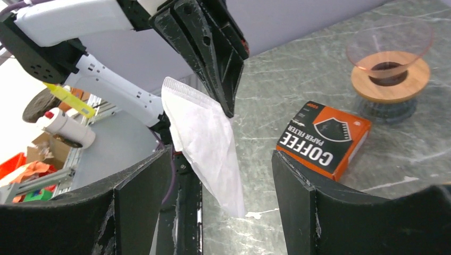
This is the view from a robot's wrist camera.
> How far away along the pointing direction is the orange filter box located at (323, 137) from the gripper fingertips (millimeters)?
Approximately 197 millimeters.
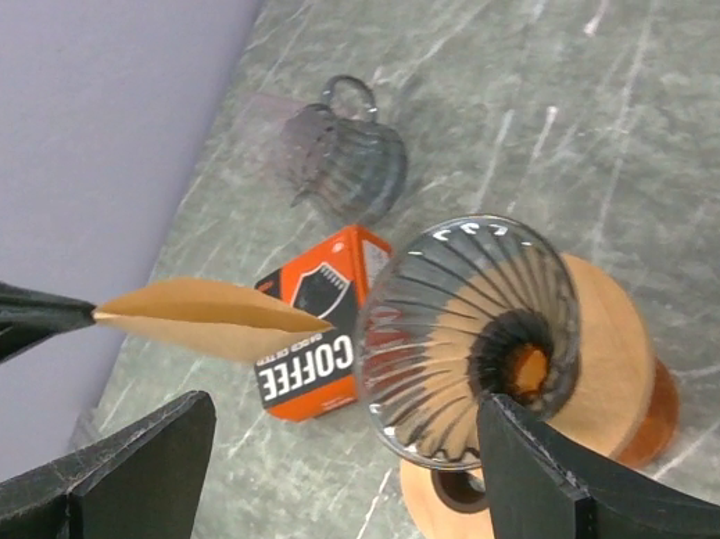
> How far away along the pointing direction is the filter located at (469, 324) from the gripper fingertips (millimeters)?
Approximately 118 millimeters.
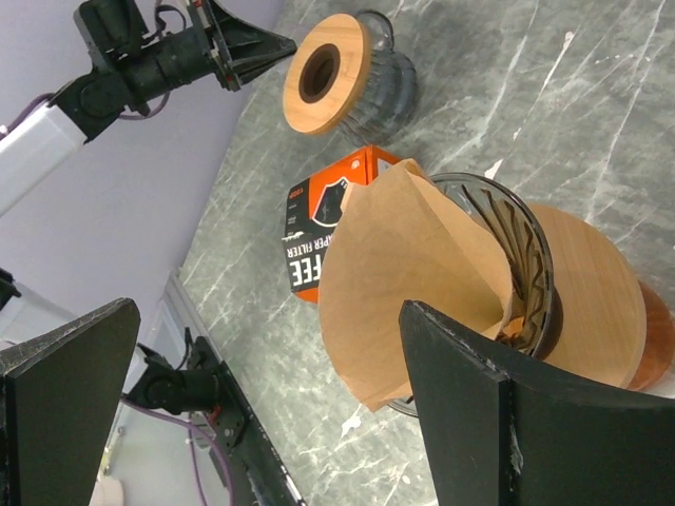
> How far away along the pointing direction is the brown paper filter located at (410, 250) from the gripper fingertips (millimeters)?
Approximately 74 millimeters.
